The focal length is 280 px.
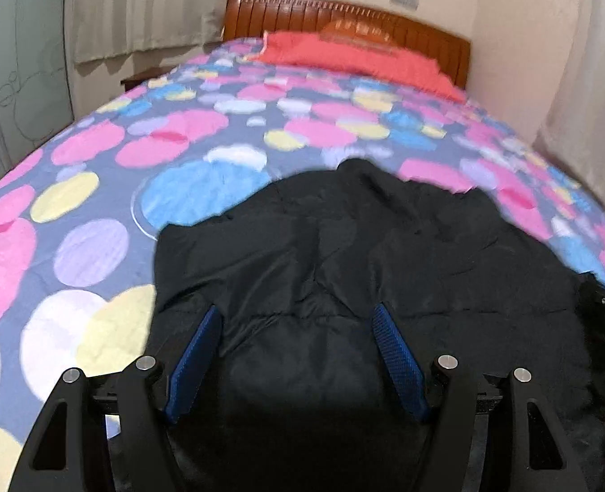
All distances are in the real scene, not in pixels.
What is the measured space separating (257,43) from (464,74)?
123.0 centimetres

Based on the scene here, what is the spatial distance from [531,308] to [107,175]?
0.491 m

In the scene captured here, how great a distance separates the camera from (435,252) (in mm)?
211

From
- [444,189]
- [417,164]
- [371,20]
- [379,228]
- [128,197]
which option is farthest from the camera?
[371,20]

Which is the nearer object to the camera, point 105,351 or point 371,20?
point 105,351

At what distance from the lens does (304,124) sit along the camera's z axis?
1.460ft

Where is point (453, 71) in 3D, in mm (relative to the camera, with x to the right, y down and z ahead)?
(915, -1039, 1231)

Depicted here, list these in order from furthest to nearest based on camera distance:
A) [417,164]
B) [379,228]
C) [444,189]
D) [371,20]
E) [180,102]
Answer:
[371,20]
[180,102]
[417,164]
[444,189]
[379,228]

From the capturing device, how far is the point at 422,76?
0.962 meters

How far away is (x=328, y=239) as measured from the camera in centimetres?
18.3

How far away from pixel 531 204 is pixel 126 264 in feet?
1.938

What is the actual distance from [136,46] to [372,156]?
5.645 ft

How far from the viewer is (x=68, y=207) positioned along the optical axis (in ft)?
0.717

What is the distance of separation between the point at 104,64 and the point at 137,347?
84.90 inches

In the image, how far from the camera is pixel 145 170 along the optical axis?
287mm

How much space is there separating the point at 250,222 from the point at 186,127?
32.2 centimetres

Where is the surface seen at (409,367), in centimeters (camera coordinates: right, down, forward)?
(3.3, 3.8, 7.6)

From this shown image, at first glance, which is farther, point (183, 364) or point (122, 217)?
point (122, 217)

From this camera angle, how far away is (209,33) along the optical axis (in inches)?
46.23

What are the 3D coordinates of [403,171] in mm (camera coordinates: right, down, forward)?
(142, -103, 359)

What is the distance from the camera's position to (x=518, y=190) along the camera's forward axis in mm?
396

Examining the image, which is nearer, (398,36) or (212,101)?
(212,101)

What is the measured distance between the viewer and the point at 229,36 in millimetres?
1185
